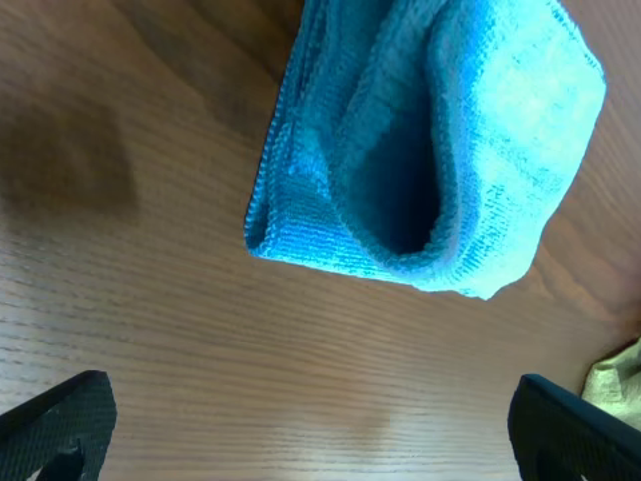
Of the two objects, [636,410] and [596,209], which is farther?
[636,410]

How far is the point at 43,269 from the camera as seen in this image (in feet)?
0.410

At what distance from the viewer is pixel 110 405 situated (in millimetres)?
95

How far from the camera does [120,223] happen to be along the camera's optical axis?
13.3 cm

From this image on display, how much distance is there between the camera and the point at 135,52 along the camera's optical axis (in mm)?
121

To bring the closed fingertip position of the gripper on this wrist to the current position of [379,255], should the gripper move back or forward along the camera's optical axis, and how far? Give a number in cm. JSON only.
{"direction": "forward", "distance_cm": 3.1}

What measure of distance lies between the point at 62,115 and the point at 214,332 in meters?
0.090

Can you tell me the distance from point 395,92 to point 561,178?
0.110m

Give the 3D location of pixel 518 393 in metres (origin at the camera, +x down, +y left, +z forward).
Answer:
(0.033, -0.042, 0.093)

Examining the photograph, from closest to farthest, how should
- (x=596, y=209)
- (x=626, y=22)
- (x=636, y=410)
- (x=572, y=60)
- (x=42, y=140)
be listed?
(x=42, y=140), (x=572, y=60), (x=626, y=22), (x=596, y=209), (x=636, y=410)

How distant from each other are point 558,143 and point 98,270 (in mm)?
186

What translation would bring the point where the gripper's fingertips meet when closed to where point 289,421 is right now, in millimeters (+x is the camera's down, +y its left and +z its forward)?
(52, 11, 110)

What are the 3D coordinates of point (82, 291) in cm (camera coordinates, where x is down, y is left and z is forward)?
(1.6, 7.5, 13.3)

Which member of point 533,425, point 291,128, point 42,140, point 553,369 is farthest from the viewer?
point 553,369

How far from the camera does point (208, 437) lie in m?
0.181

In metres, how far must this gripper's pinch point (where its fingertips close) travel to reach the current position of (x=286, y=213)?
0.065

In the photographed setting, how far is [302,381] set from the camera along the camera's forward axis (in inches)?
7.93

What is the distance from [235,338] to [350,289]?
5.8 centimetres

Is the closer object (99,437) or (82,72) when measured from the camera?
(99,437)

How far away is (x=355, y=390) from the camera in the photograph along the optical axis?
226 mm

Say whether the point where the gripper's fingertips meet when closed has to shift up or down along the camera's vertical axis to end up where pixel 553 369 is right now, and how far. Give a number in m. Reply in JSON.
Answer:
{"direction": "down", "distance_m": 0.074}

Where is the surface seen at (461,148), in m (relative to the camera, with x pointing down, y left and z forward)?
(-0.028, -0.044, 0.136)

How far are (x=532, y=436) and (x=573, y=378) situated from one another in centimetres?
37.4

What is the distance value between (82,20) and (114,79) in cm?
1.6

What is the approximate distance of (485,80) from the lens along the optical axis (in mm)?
148

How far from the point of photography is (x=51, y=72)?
111mm

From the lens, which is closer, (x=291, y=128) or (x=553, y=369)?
(x=291, y=128)
